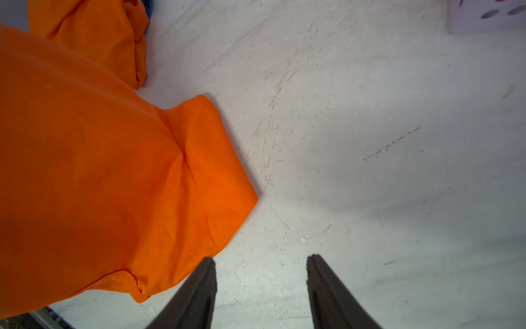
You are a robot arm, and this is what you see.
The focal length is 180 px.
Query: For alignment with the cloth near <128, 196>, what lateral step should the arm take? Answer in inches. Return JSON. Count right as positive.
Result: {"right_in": -5.4}
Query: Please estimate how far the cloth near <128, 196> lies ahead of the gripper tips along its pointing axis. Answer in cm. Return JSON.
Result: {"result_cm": 9.0}
